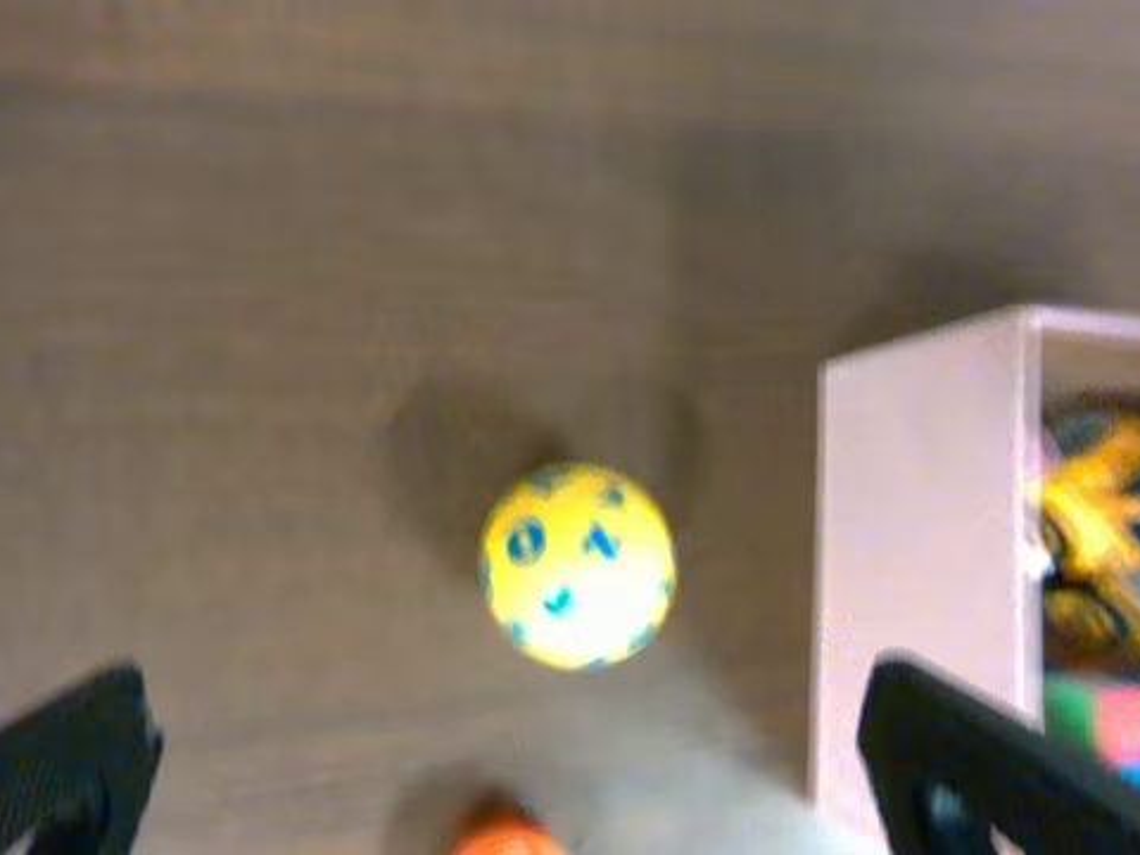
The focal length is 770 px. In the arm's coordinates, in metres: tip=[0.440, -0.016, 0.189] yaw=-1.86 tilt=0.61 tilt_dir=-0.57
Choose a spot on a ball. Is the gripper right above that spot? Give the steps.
Ball: pixel (578, 561)
Going straight down, the gripper lands at: (407, 584)
Gap right in the picture: about 0.048 m
Gap up in the picture: about 0.011 m
Picture right, in the arm's axes = (cos(yaw), sin(yaw)) = (cos(-1.86), sin(-1.86)) = (-0.285, -0.958)
Picture up, in the arm's axes = (-sin(yaw), cos(yaw)) = (0.958, -0.285)
Move = gap right * picture right + gap up * picture up = 0.048 * (-0.285, -0.958) + 0.011 * (0.958, -0.285) = (-0.003, -0.049) m
New position = tip + move = (0.440, -0.016) + (-0.003, -0.049) = (0.437, -0.065) m
Distance to move = sqrt((-0.003)^2 + (-0.049)^2) = 0.049 m
Lined up (within 0.02 m)? 0.049 >= 0.02, so no
